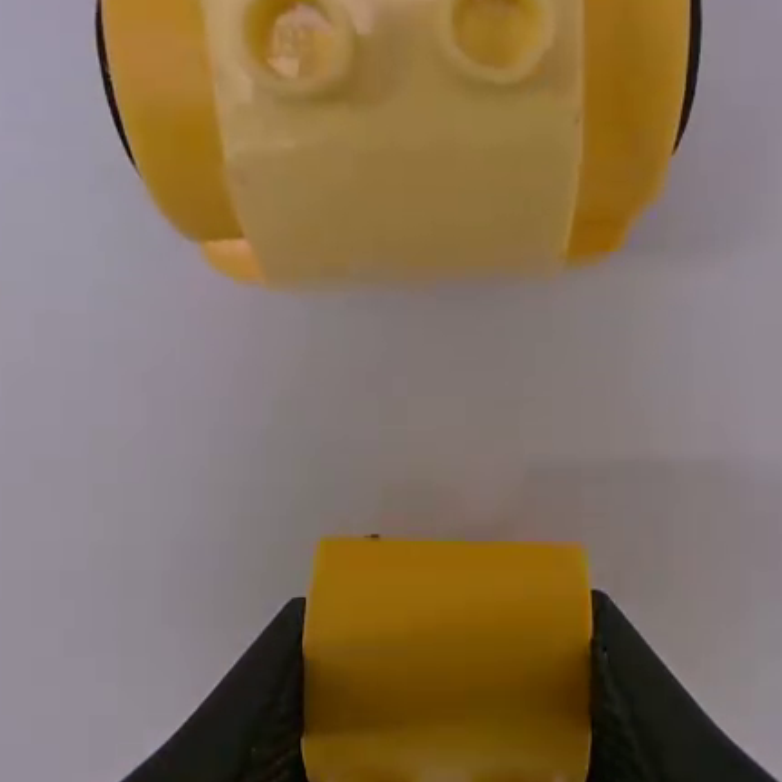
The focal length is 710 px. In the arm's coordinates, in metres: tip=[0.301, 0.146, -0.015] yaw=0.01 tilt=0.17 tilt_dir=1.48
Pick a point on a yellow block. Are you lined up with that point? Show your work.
Yellow block: at (444, 656)
Where the gripper would land: (443, 636)
Gap right in the picture ≈ -0.001 m
Gap up in the picture ≈ 0.007 m, ignoring height (the point only appears below the landing spot because of the viewpoint)
Picture right, in the arm's axes = (cos(yaw), sin(yaw)) = (cos(0.01), sin(0.01)) = (1.000, 0.010)
Picture up, in the arm's axes = (-sin(yaw), cos(yaw)) = (-0.010, 1.000)
Move = gap right · picture right + gap up · picture up = -0.001 · (1.000, 0.010) + 0.007 · (-0.010, 1.000) = (-0.001, 0.007) m
New position = tip + move = (0.301, 0.146) + (-0.001, 0.007) = (0.300, 0.153) m
Length of the move = √((-0.001)² + 0.007²) = 0.007 m
Lined up (within 0.02 m)? 0.007 < 0.02, so yes
